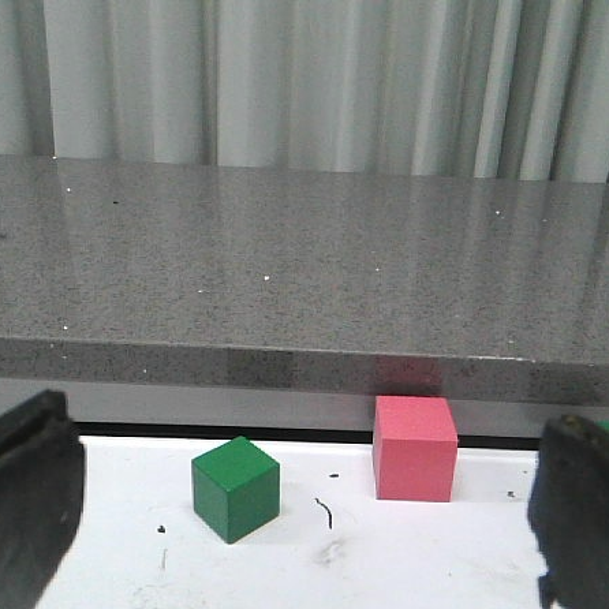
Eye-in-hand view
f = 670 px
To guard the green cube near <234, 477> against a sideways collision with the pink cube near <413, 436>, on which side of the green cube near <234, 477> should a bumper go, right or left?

right

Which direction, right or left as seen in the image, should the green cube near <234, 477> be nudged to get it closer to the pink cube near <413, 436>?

right

